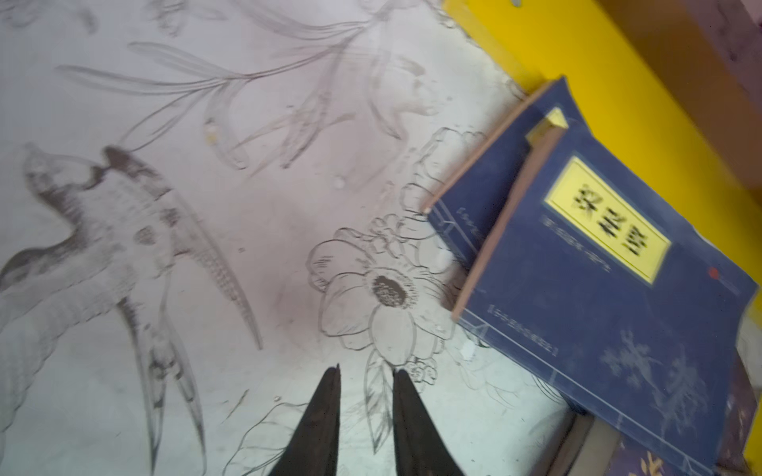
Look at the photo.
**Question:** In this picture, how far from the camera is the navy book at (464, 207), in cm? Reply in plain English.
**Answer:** In this image, the depth of the navy book at (464, 207) is roughly 16.6 cm.

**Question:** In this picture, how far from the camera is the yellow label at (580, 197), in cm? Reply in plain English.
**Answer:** In this image, the depth of the yellow label at (580, 197) is roughly 16.2 cm.

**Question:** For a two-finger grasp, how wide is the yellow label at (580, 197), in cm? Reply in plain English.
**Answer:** The breadth of the yellow label at (580, 197) is about 3.1 cm.

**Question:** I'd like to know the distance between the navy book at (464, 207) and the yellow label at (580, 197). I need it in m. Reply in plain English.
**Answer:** From the navy book at (464, 207) to the yellow label at (580, 197) it is 0.070 m.

